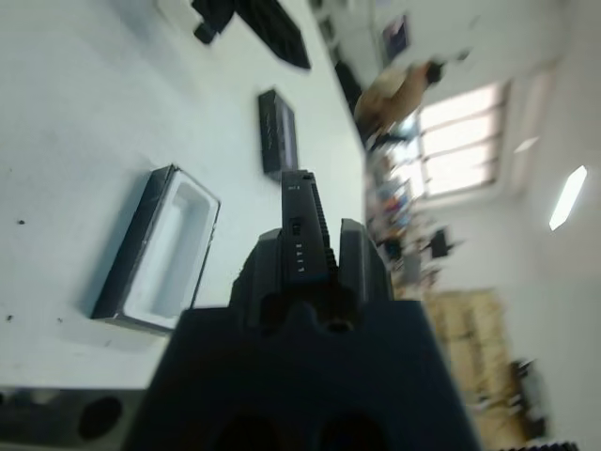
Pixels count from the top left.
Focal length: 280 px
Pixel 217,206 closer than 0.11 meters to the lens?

Nope.

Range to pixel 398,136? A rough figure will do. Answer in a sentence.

The range from the camera to pixel 398,136 is 3.0 meters.

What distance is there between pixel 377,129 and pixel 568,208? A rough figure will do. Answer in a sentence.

The direct distance between pixel 377,129 and pixel 568,208 works out to 3.0 meters.

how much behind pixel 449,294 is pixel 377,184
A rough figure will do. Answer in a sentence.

Behind pixel 449,294, at a greater camera distance, sits pixel 377,184, by 1.9 meters.

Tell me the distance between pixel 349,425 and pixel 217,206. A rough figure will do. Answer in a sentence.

Going straight from pixel 349,425 to pixel 217,206 covers 0.2 meters.

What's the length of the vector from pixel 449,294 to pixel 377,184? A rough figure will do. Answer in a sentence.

Taking depth into account, pixel 449,294 and pixel 377,184 are 2.6 meters apart.

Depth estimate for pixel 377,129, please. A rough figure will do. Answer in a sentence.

The camera depth at pixel 377,129 is 2.7 meters.

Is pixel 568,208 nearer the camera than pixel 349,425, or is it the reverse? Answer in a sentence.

Comparing pixel 568,208 with pixel 349,425, the nearer to the camera is pixel 349,425.

